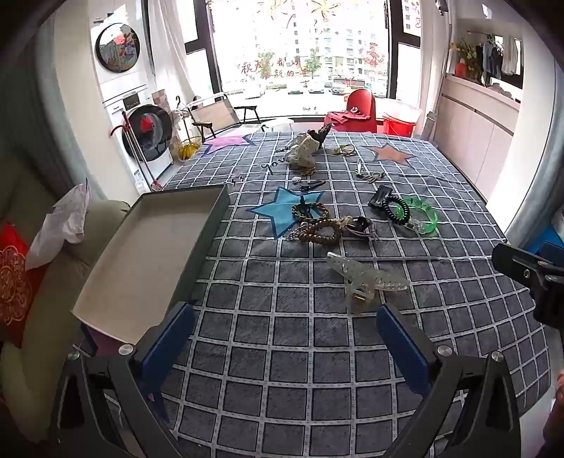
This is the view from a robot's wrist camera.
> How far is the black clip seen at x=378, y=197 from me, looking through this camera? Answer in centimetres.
35.8
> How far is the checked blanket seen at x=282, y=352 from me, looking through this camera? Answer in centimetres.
20.3
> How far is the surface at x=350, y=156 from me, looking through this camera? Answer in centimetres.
48.0
